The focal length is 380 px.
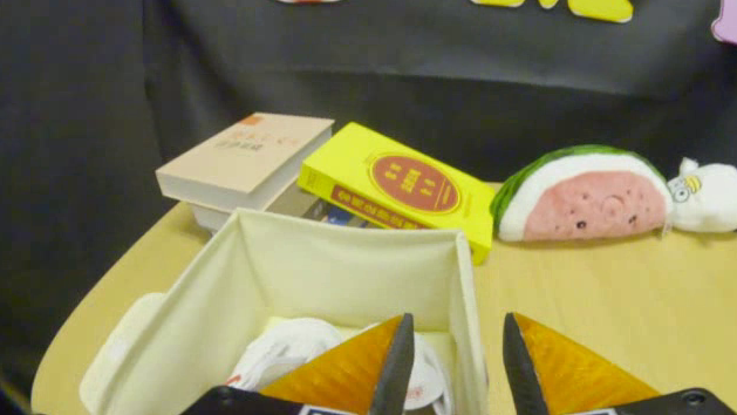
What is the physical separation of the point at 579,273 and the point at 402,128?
0.489m

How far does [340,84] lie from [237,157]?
34.5 cm

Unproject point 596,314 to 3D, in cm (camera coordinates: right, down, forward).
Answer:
(24.8, 15.3, 36.1)

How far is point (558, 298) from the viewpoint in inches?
15.67

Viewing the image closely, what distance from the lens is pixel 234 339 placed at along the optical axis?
0.284 m

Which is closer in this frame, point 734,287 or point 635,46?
point 734,287

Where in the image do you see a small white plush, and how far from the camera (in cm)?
[717, 197], 41.0 cm

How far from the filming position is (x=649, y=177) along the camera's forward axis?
43.3 cm

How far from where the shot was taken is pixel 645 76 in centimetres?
58.7

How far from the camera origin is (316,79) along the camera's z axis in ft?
2.447

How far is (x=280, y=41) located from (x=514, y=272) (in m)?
0.674

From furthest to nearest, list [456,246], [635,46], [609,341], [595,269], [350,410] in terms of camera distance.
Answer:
[635,46], [595,269], [609,341], [456,246], [350,410]

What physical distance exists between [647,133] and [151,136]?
1.190 m

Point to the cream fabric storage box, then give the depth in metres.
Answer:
(321,271), 0.301 metres

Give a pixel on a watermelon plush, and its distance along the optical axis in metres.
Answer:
(585, 195), 0.440 metres

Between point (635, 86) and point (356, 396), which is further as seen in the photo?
point (635, 86)

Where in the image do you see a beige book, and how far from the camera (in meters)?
(245, 160), 0.493 meters

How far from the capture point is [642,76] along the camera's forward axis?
58.8 centimetres

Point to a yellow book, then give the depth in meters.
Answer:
(397,189), 0.488 meters

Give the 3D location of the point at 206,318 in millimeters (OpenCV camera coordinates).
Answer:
(-125, 96, 251)

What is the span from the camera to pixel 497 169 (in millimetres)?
773

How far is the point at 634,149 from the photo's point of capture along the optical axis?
0.684 metres
